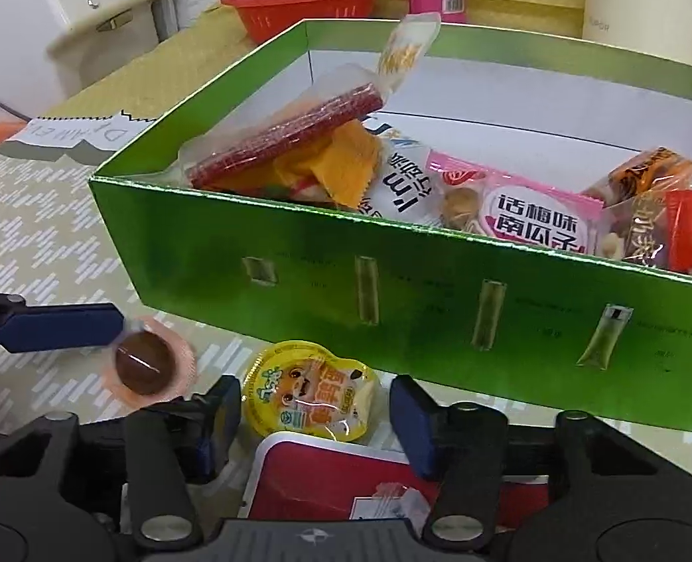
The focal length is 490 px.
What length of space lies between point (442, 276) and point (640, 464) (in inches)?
3.06

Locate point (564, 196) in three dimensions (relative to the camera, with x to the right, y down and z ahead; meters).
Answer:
(0.085, -0.032, 0.178)

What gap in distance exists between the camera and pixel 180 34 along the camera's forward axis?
1.884 ft

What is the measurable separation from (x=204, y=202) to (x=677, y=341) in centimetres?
14.9

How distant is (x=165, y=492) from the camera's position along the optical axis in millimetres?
62

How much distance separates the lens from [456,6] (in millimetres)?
455

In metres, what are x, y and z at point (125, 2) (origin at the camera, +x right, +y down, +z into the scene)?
(-0.288, -0.368, 0.531)

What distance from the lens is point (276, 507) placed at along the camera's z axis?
135 millimetres

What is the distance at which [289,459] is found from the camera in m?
0.143

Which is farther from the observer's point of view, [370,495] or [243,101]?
[243,101]

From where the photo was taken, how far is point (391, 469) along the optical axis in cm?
13.6

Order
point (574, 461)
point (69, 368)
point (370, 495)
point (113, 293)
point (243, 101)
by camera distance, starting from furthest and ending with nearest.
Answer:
point (243, 101)
point (113, 293)
point (69, 368)
point (370, 495)
point (574, 461)

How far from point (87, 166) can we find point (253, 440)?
26.5 centimetres

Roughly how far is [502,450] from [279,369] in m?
0.095

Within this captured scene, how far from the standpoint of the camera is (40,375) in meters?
0.184

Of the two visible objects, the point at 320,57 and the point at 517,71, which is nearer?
the point at 517,71

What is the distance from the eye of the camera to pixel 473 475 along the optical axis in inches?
2.80

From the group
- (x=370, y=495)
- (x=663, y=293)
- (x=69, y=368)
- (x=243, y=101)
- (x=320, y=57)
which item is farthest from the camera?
(x=320, y=57)

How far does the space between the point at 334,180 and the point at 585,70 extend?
19.4 cm

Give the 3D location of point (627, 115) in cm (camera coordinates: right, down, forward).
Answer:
(18.0, -10.2, 26.3)

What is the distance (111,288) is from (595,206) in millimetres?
220

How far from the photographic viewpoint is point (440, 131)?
1.002 ft
